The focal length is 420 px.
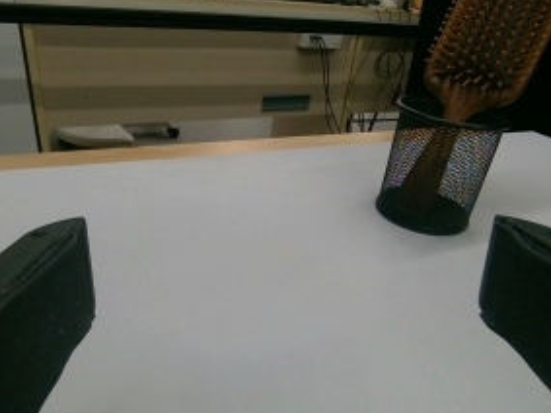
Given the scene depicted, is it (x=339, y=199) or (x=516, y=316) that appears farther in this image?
(x=339, y=199)

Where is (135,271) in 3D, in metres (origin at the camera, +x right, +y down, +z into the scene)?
(-0.095, 0.044, 0.280)

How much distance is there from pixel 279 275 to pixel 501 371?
0.459 feet

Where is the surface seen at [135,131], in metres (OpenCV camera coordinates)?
(-0.746, -0.398, 2.191)

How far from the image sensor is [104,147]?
73.92 inches

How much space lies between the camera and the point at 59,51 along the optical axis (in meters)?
1.234

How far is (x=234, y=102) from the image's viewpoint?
1.591m

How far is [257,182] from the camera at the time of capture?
42.8 centimetres

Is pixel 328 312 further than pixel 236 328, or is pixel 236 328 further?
pixel 328 312

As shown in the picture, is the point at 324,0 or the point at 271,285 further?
the point at 324,0

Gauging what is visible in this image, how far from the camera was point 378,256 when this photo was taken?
333 mm

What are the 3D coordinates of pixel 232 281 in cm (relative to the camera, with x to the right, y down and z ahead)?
(-2.9, 5.0, 28.3)

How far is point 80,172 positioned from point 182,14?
0.812 meters

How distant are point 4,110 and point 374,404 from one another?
4.511 feet

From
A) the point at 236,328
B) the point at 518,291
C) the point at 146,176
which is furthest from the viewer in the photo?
the point at 146,176

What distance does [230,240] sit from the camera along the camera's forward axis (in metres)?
0.328

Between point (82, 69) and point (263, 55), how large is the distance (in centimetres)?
62.8

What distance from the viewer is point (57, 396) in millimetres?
191

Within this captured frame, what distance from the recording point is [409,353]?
0.246m

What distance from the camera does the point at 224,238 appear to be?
0.329m

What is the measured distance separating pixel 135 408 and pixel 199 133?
2.135 m

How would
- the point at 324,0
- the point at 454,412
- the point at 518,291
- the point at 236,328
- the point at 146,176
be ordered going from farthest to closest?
1. the point at 324,0
2. the point at 146,176
3. the point at 236,328
4. the point at 454,412
5. the point at 518,291

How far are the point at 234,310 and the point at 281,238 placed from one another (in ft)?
0.305
